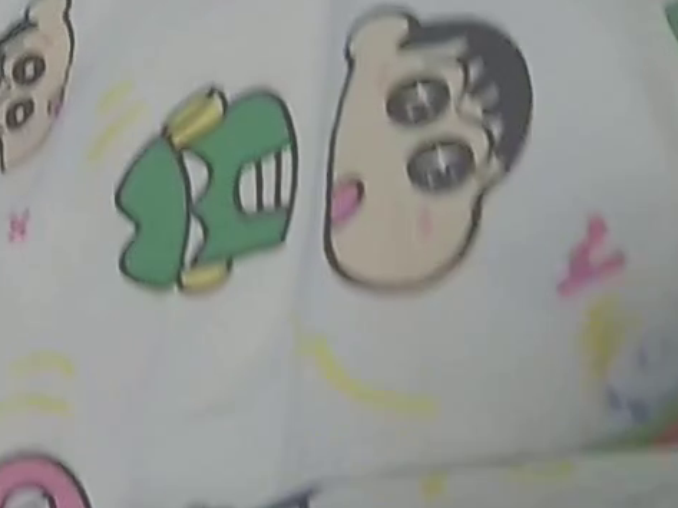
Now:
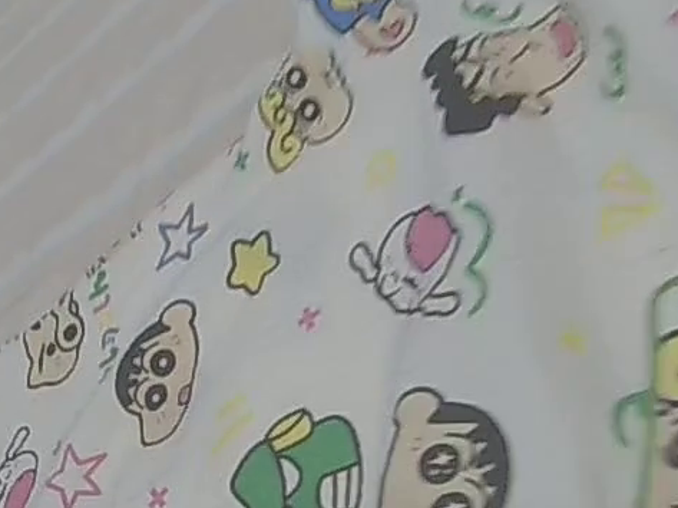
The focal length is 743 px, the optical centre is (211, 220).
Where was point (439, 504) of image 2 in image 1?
[421, 155]
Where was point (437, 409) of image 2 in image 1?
[409, 33]
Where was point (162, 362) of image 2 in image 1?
[28, 69]
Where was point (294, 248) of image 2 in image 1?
out of view
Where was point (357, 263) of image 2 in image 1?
out of view
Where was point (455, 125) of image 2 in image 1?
out of view
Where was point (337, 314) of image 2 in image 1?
out of view
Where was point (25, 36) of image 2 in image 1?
out of view
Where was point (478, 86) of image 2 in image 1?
out of view
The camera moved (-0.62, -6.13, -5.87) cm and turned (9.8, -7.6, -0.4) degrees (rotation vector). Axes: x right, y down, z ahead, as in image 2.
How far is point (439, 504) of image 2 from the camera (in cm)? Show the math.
Same point in image 1: (421, 155)
Lens distortion: too large to triangulate
Estimated depth ≈ 17.6 cm
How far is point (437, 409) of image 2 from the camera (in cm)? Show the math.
Same point in image 1: (409, 33)
Lens distortion: too large to triangulate
Estimated depth ≈ 18.9 cm
